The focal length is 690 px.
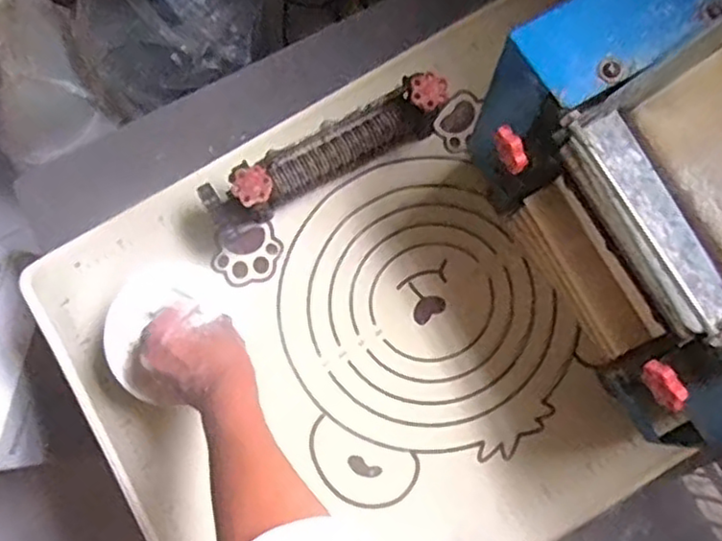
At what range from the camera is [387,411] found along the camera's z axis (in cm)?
67.3

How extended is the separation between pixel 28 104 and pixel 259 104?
1.569 ft

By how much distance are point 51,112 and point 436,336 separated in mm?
739

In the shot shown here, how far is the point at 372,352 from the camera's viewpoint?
0.683 m

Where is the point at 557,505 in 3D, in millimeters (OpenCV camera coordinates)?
(185, 222, 648)

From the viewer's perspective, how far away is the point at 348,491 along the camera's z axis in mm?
653

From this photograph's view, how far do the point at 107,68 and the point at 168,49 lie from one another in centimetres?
11.1

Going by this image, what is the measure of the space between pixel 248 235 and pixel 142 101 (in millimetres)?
444

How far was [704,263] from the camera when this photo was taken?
1.505 ft

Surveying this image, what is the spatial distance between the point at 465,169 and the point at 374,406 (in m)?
0.260

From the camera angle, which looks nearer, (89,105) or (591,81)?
(591,81)

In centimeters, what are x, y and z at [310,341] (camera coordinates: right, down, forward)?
(-5.0, 7.0, 68.5)

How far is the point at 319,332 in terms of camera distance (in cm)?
68.7

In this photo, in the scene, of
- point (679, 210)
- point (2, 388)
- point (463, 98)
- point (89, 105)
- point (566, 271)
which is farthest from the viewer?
point (89, 105)

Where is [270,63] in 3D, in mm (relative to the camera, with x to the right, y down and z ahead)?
(-104, -238, 791)

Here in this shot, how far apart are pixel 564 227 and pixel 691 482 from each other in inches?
10.78

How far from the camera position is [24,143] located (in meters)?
1.085

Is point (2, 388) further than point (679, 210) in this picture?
Yes

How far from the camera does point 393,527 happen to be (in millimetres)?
642

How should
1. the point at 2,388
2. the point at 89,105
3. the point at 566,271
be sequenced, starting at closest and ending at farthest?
the point at 566,271 < the point at 2,388 < the point at 89,105

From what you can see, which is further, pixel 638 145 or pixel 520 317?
pixel 520 317

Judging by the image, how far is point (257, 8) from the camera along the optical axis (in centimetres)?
101.1

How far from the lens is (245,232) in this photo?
710 mm
